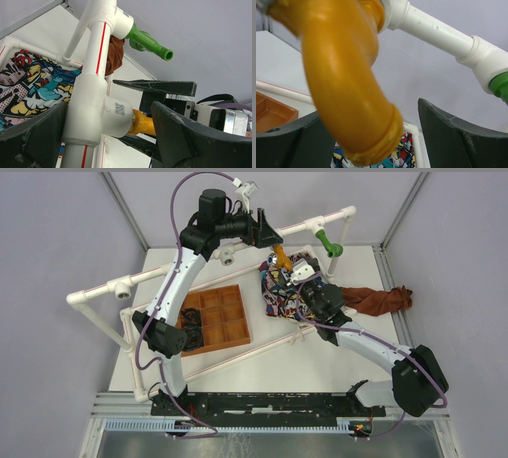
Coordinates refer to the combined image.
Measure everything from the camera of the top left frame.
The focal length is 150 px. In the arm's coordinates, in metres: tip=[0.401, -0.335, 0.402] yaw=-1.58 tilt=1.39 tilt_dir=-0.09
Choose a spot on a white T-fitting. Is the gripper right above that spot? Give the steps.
White T-fitting: at (90, 105)
Where the gripper would land: (109, 103)
Error right in the picture ≈ -0.022 m
Error up in the picture ≈ -0.009 m
Picture right, in the arm's axes = (cos(yaw), sin(yaw)) = (cos(-1.58), sin(-1.58)) = (-0.009, -1.000)
Picture up, in the arm's axes = (-sin(yaw), cos(yaw)) = (1.000, -0.009)
Move = error right × picture right + error up × picture up = -0.022 × (-0.009, -1.000) + (-0.009) × (1.000, -0.009) = (-0.009, 0.022) m
New position = tip + move = (0.401, -0.335) + (-0.009, 0.022) = (0.392, -0.313) m
Distance to move = √((-0.009)² + 0.022²) = 0.024 m
Lined up (within 0.02 m)? 0.024 ≥ 0.02, so no
